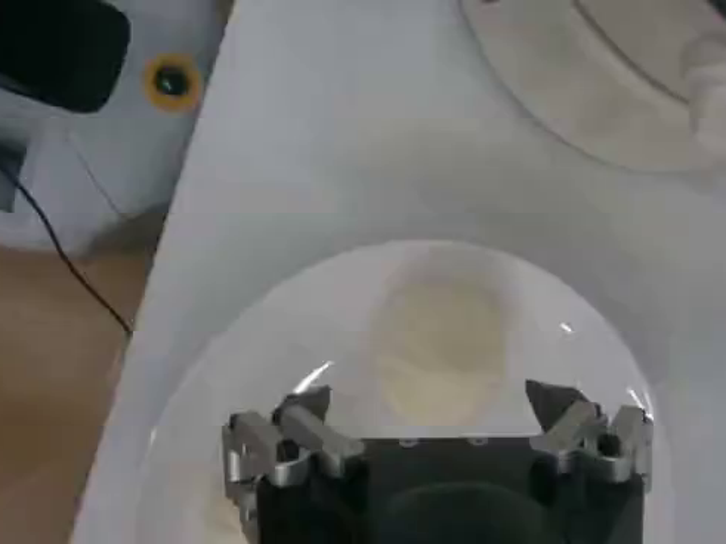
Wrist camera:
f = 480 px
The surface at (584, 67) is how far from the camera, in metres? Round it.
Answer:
0.25
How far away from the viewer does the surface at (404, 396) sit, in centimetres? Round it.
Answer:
28
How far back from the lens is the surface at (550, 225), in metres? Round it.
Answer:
0.31
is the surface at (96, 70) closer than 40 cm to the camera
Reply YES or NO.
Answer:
NO
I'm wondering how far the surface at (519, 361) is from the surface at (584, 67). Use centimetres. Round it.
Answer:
17
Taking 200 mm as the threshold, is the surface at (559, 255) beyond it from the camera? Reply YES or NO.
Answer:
YES
